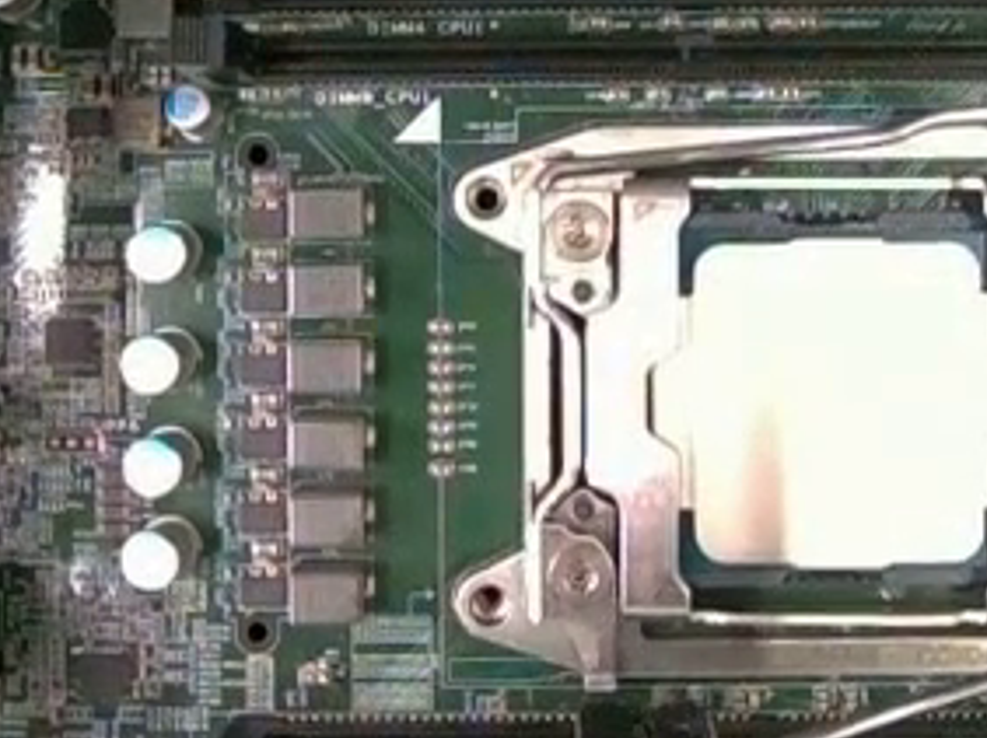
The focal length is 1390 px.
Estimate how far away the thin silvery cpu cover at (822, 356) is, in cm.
19.0
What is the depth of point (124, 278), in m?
0.193
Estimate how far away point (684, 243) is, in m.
0.187
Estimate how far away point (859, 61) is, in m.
0.192
